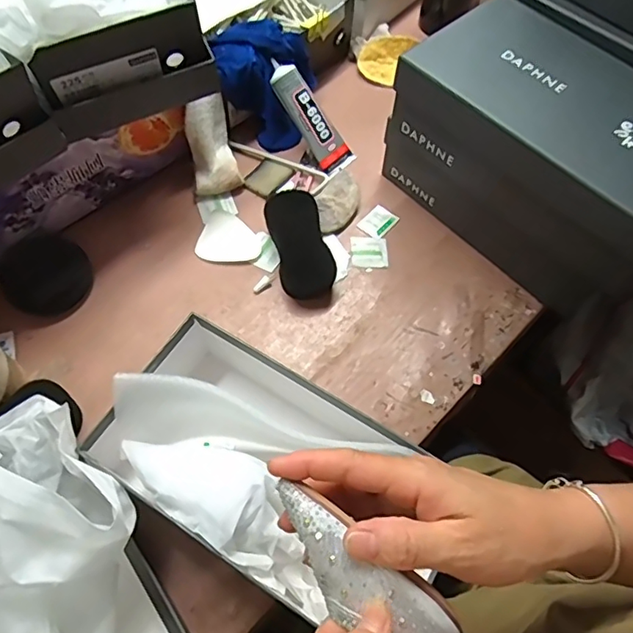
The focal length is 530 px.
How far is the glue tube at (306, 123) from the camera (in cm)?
68.4
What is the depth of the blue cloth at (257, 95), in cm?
68.5
